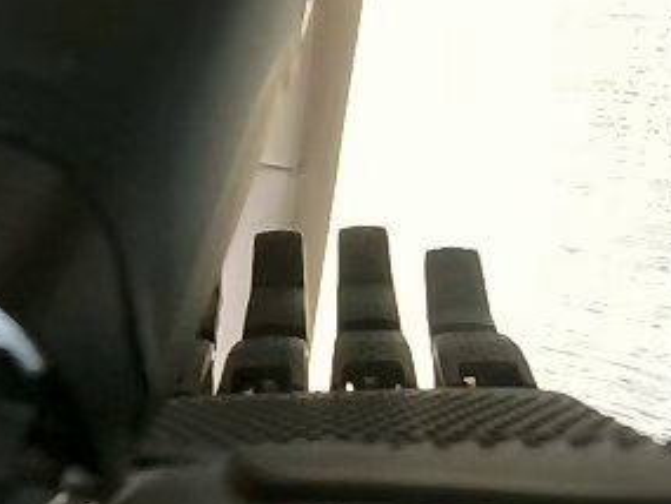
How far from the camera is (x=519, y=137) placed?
632mm

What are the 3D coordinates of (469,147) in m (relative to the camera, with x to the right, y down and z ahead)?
(0.120, -0.096, 0.654)

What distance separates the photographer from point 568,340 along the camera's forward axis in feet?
2.156

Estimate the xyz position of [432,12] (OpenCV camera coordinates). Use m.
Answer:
(0.086, -0.216, 0.639)

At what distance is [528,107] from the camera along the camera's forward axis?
62.2 cm

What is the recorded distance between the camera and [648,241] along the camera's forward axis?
0.606 meters

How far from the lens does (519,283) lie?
666 millimetres

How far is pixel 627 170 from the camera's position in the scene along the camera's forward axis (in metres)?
0.600

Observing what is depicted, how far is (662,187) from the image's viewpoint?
59.1cm

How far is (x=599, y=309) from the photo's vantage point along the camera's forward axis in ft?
2.094

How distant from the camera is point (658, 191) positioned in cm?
59.3
